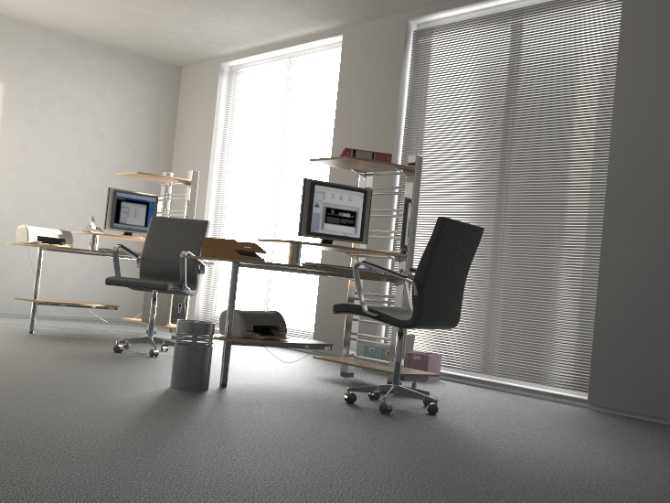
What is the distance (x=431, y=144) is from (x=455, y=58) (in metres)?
0.71

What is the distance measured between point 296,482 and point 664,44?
12.9 feet

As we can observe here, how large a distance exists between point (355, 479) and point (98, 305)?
470 cm

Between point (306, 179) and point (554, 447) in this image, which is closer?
point (554, 447)

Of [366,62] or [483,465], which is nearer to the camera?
[483,465]

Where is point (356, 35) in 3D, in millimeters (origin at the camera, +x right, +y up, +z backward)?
(191, 1945, -7313)

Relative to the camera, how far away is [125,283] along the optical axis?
585 centimetres

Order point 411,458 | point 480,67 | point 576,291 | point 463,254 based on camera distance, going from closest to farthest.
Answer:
point 411,458, point 463,254, point 576,291, point 480,67

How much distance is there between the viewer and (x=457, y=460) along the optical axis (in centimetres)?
318

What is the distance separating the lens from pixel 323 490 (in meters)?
2.53

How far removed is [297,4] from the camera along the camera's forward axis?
695 cm

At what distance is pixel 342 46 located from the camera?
744 cm

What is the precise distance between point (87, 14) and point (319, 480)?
21.2 ft

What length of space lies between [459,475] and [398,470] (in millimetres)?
226

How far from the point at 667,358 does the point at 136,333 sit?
4.85 metres

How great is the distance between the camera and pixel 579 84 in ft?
18.4

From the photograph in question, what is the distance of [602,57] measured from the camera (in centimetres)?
550

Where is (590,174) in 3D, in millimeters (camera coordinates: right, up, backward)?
(1742, 526, -5471)

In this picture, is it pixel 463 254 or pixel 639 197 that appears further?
pixel 639 197

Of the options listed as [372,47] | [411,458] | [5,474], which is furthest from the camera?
[372,47]

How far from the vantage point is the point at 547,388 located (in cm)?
564

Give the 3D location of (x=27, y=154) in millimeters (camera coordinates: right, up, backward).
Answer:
(-3134, 994, -8395)

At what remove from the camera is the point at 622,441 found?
13.2 feet
